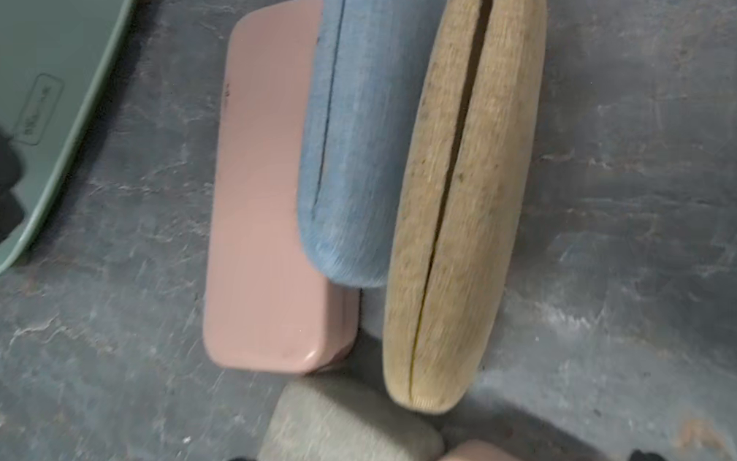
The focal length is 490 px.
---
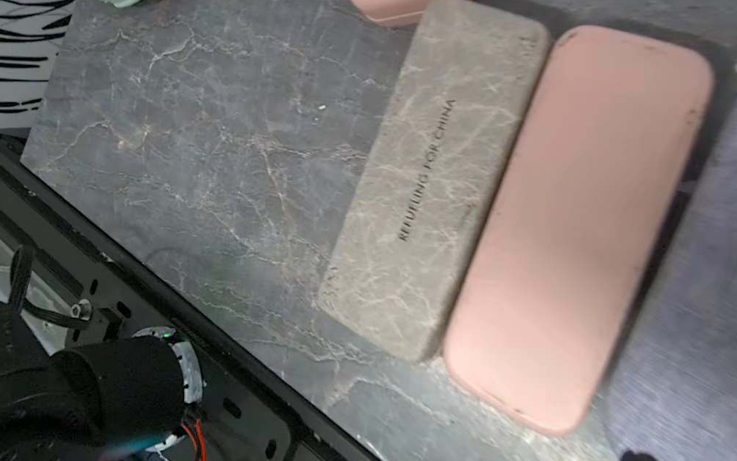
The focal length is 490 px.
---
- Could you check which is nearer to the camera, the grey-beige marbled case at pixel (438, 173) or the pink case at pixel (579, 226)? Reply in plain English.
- Between the grey-beige marbled case at pixel (438, 173) and the pink case at pixel (579, 226), the lens is nearest to the pink case.
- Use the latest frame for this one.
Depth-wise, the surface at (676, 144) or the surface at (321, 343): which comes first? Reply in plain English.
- In the comparison between the surface at (676, 144) and the surface at (321, 343), the closer to the camera is the surface at (676, 144).
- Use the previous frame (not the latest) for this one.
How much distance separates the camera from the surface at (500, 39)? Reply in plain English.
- The surface at (500, 39) is at a depth of 157 millimeters.
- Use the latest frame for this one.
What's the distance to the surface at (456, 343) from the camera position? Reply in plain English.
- The distance from the camera to the surface at (456, 343) is 223 millimeters.
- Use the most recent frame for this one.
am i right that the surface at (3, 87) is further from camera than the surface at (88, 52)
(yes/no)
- Yes.
